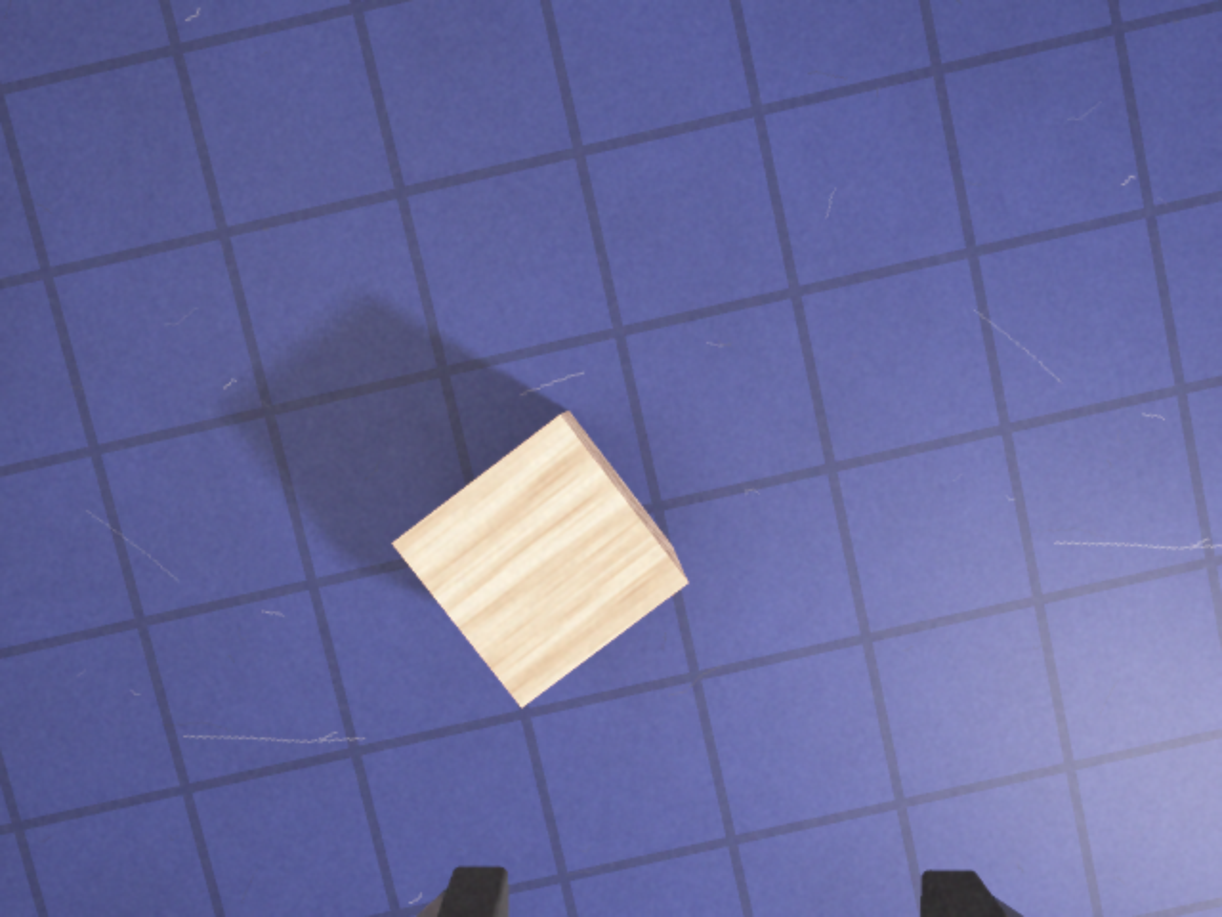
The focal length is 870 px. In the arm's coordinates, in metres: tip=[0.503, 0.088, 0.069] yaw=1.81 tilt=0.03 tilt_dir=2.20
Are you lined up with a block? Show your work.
Block: pixel (543, 558)
Going straight down, the gripper lands at: (646, 584)
Offset right in the image ≈ -0.028 m
Offset up in the image ≈ 0.018 m
Image right, in the arm's axes = (cos(yaw), sin(yaw)) = (cos(1.81), sin(1.81)) = (-0.237, 0.972)
Image up, in the arm's axes = (-sin(yaw), cos(yaw)) = (-0.972, -0.237)
Move = offset right × image right + offset up × image up = -0.028 × (-0.237, 0.972) + 0.018 × (-0.972, -0.237) = (-0.011, -0.031) m
Goal = tip + move = (0.503, 0.088) + (-0.011, -0.031) = (0.492, 0.057) m
Length of the move = √((-0.011)² + (-0.031)²) = 0.033 m
Lined up (within 0.02 m)? 0.033 ≥ 0.02, so no
